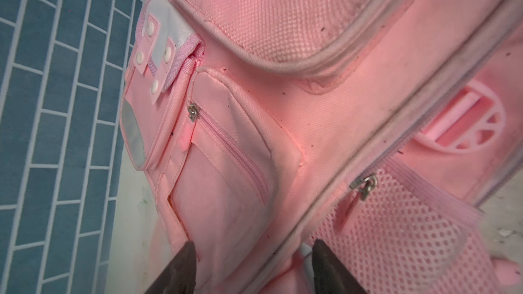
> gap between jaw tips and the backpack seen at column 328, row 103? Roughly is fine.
0.08 m
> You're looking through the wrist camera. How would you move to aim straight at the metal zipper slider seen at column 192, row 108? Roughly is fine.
Left: 0.06 m / up: 0.03 m
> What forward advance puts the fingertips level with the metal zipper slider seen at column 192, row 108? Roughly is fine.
0.11 m
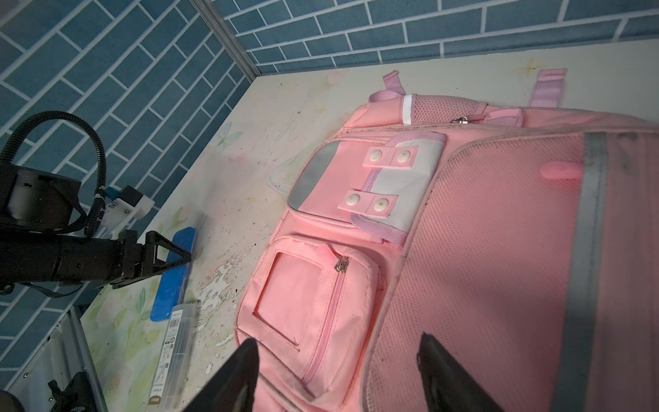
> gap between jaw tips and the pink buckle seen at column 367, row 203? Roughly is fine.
0.15 m
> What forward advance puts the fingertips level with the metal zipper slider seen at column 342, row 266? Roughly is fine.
0.10 m
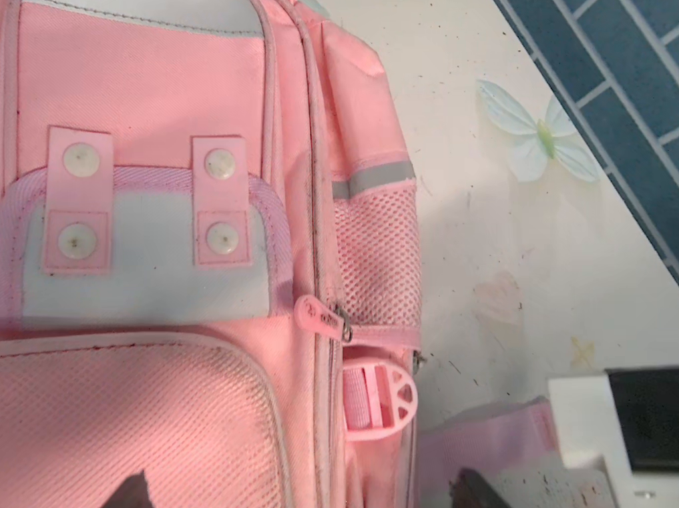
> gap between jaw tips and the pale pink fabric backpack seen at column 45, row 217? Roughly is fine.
0.13 m
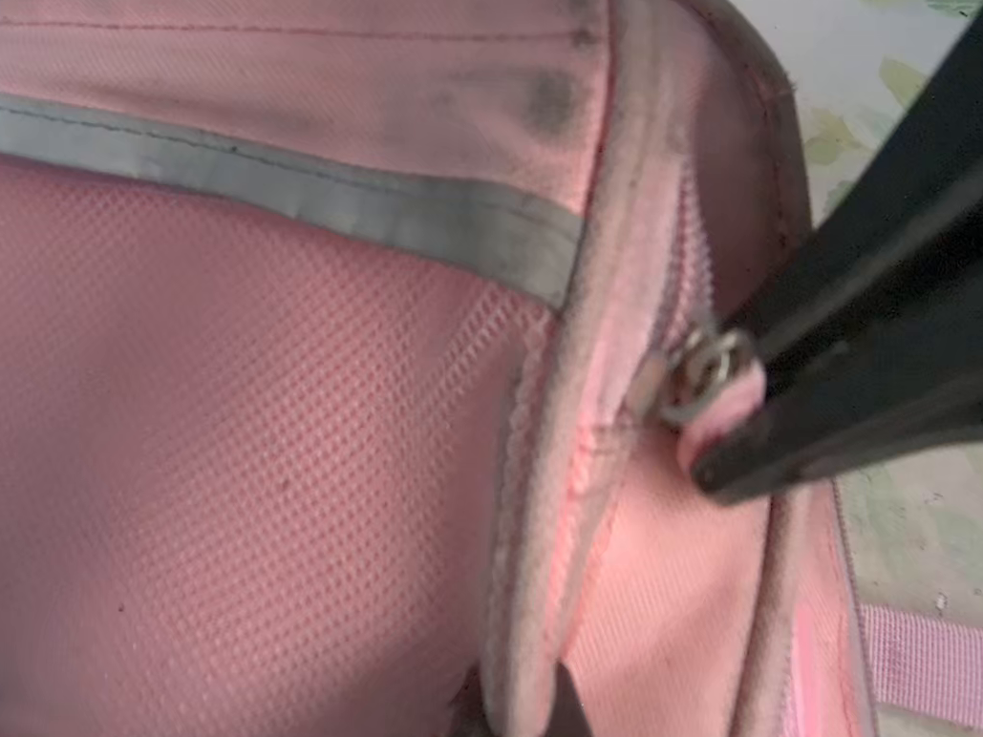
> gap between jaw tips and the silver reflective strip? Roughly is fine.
0.06 m
